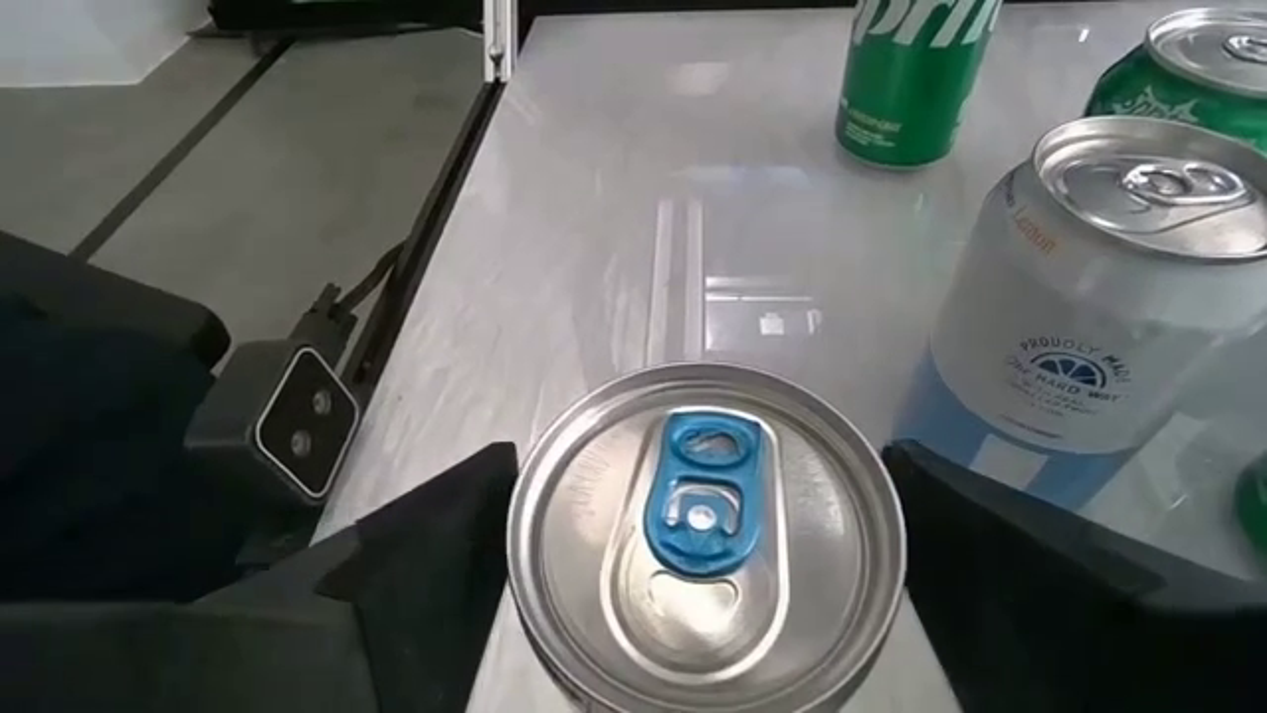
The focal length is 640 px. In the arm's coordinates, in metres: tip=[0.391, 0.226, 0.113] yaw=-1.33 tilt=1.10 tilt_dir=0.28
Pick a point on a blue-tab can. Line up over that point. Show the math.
Blue-tab can: at (705, 533)
Spot straight below the gripper: (705, 465)
Error right in the image ≈ -0.001 m
Error up in the image ≈ -0.022 m
Image right, in the arm's axes = (cos(yaw), sin(yaw)) = (cos(-1.33), sin(-1.33)) = (0.238, -0.971)
Image up, in the arm's axes = (-sin(yaw), cos(yaw)) = (0.971, 0.238)
Move = error right × image right + error up × image up = -0.001 × (0.238, -0.971) + (-0.022) × (0.971, 0.238) = (-0.022, -0.004) m
Goal = tip + move = (0.391, 0.226) + (-0.022, -0.004) = (0.369, 0.222) m
Length of the move = √((-0.022)² + (-0.004)²) = 0.022 m
Lined up to begin with (within 0.02 m)? 0.022 ≥ 0.02, so no
